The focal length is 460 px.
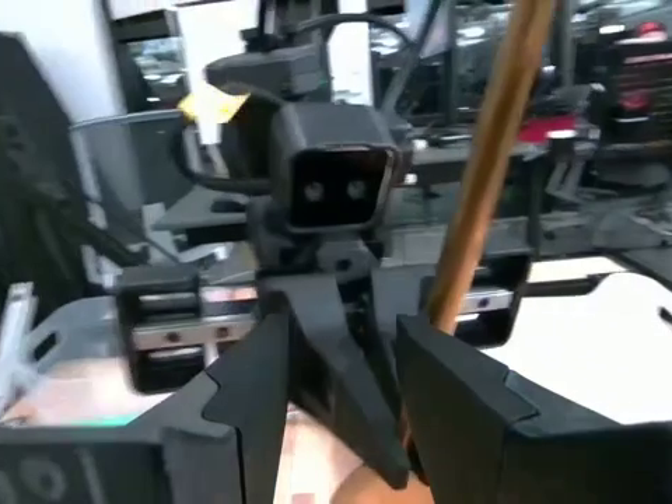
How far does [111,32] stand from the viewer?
10.109ft

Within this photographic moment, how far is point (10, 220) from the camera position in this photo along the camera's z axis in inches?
19.25

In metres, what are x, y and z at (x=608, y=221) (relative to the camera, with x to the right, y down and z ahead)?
(1.824, -0.203, 3.162)

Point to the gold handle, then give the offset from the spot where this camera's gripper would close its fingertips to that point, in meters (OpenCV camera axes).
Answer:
(485,167), offset (0.024, -0.034, -0.025)

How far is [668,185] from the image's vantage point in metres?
2.774

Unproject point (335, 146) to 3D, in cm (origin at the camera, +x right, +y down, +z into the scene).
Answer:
(0.0, -4.0, 17.3)

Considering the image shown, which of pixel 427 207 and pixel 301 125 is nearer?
pixel 301 125

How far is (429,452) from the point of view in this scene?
86mm

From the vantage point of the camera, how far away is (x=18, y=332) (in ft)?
1.606

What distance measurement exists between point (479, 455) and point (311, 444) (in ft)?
1.132

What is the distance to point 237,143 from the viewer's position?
233 mm

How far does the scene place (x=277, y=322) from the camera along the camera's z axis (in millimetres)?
97

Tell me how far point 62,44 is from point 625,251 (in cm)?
378.3

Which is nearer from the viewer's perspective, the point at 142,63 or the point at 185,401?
the point at 185,401

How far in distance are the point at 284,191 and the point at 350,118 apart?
4.2 cm

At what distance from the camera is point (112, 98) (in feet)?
9.941

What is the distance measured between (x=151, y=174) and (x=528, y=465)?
2.019 m

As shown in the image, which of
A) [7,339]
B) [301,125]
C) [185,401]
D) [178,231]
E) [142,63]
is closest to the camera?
[185,401]
